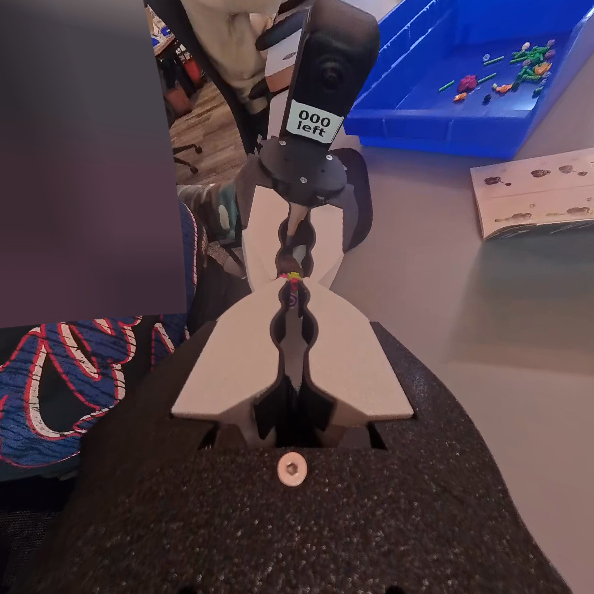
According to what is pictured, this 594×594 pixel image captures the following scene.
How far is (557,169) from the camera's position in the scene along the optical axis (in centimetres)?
23.0

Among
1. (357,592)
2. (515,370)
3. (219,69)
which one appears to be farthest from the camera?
(219,69)

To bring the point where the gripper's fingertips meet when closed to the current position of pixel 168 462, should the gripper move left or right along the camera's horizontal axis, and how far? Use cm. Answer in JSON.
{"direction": "left", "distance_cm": 2.6}

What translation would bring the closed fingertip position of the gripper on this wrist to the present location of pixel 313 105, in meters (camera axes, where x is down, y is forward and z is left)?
(-0.126, 0.030, -0.013)

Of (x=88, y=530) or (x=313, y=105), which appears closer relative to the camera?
(x=88, y=530)

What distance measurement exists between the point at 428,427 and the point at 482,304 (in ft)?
0.577

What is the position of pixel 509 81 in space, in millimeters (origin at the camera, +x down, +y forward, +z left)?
(-273, 316, -270)

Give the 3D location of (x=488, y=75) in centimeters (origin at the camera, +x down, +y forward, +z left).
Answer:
(-30.3, 34.0, -26.2)

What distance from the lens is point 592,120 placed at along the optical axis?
24.7 centimetres

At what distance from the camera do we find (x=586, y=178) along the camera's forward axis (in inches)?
8.46

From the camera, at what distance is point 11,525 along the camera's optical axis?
265 mm

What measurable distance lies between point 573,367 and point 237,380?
0.689 feet

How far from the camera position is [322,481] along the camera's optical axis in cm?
4.8

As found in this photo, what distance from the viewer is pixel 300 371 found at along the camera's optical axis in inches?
8.60

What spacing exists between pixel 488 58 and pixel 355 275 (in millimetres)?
395

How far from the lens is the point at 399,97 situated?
37.5 cm

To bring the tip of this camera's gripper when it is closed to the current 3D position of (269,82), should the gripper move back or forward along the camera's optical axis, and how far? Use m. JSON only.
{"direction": "forward", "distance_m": 0.439}

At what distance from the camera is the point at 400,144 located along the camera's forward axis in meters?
0.316

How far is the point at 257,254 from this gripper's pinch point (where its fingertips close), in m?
0.031

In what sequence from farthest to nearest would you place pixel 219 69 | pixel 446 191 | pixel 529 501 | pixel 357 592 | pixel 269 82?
pixel 219 69
pixel 269 82
pixel 446 191
pixel 529 501
pixel 357 592

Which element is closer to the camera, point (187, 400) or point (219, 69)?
point (187, 400)

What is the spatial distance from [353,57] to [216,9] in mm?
868

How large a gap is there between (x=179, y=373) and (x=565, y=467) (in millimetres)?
205

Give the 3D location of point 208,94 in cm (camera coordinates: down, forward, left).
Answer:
(-304.5, 374.3, 132.2)

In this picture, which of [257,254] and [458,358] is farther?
[458,358]

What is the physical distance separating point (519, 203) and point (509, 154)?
0.064 meters

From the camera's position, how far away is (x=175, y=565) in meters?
0.039
